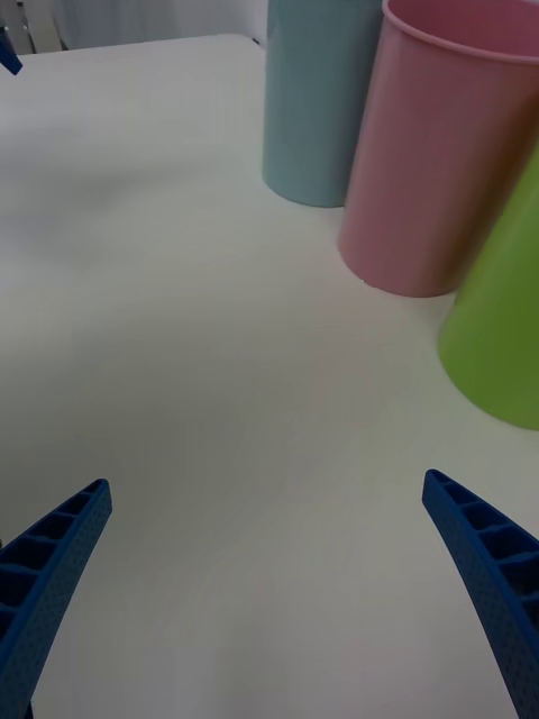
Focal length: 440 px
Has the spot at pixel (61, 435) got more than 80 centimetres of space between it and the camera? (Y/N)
N

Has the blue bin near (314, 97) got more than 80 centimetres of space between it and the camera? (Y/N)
N

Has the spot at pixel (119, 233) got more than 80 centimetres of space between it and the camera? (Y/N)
N

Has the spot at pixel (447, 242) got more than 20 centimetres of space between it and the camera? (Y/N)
Y

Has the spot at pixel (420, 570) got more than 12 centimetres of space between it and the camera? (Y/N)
Y

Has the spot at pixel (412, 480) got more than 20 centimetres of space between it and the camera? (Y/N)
Y

